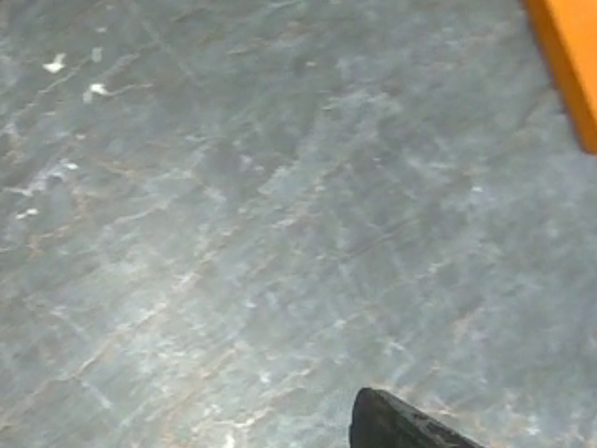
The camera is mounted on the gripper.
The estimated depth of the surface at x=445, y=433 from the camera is 12 cm.
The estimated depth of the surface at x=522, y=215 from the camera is 54 cm.
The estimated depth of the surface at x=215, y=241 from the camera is 45 cm.
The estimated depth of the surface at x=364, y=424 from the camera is 14 cm.
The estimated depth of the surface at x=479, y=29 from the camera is 52 cm.
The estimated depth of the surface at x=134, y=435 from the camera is 42 cm.
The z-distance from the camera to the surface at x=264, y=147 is 46 cm.
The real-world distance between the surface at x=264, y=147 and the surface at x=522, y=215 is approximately 17 cm.
